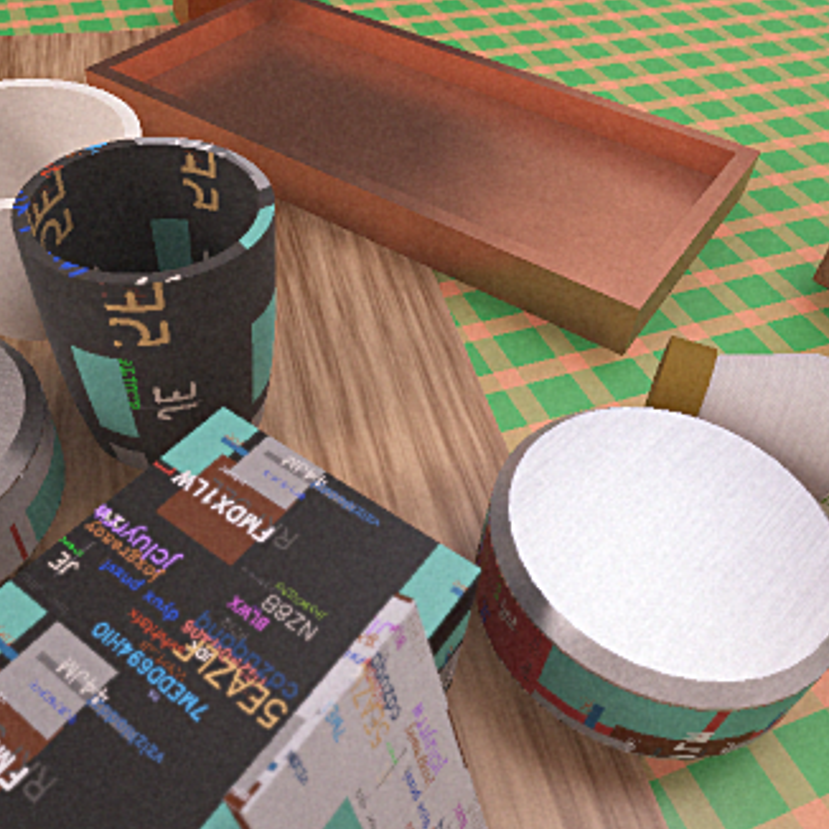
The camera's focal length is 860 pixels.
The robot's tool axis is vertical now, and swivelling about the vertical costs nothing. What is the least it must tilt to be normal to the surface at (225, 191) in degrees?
90°.
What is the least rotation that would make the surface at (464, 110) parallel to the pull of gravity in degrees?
90°.
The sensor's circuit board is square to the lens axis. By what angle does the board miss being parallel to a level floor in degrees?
43°.
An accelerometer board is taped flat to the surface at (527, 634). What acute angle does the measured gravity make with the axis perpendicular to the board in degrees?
89°.
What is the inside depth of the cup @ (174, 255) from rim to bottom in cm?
6.6 cm.
